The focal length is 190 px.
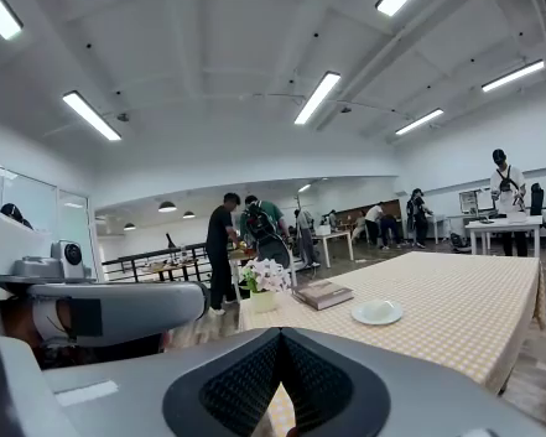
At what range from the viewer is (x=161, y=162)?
348.8 centimetres

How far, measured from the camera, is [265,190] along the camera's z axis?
5554mm

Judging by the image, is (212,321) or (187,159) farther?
(187,159)

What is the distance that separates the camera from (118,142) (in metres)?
3.26

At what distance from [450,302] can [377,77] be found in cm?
364.7

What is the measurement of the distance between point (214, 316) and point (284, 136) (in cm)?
386.0

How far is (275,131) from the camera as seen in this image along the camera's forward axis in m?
4.11

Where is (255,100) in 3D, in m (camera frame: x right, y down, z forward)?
(-0.349, -2.277, 3.336)

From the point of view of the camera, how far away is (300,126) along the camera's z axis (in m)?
4.29

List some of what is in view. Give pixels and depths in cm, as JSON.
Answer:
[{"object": "plate", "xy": [378, 311], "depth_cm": 49.0}, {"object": "flowers", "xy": [263, 276], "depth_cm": 63.9}, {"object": "book", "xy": [323, 296], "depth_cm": 63.3}]

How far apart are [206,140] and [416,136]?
540.4cm

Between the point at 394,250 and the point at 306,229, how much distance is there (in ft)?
8.15

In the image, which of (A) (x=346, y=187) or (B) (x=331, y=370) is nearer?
(B) (x=331, y=370)

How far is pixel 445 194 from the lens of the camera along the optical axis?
12.133ft

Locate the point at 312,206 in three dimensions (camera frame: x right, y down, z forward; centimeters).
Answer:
(126.9, -40.6, 592.2)

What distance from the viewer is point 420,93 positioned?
290.7cm

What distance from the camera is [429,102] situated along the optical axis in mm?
3084
